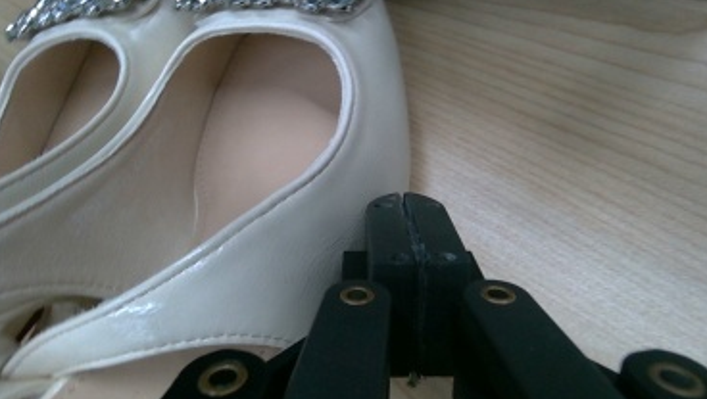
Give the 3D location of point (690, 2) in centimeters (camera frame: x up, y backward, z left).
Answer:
(5.8, -11.9, -9.9)

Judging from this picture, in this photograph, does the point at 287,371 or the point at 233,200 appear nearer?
the point at 287,371

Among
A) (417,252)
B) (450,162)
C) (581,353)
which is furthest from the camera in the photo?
(450,162)

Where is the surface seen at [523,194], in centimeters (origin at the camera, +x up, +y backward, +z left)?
(0.1, -11.7, -4.9)

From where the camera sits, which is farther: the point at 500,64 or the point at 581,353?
the point at 500,64

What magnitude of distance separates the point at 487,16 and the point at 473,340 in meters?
0.117

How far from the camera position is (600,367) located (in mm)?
59

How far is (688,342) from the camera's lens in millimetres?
94

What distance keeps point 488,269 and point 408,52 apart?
0.080 meters

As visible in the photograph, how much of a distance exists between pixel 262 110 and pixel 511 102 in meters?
0.088

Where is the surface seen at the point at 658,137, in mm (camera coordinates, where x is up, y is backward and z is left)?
(17, -111, -83)

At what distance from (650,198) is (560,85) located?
0.137ft

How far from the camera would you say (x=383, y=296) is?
70 mm

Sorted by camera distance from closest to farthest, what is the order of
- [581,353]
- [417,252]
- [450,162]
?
[581,353] < [417,252] < [450,162]

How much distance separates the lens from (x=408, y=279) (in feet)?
0.246

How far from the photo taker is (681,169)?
4.18 inches

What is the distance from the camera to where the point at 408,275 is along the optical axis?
0.245 feet

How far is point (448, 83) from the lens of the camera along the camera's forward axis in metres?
0.137

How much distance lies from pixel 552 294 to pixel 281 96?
11.3 cm

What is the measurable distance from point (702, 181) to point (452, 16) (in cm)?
9.1

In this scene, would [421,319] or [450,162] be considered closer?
[421,319]

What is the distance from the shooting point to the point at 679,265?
0.326 feet

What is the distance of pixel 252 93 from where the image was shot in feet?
0.531
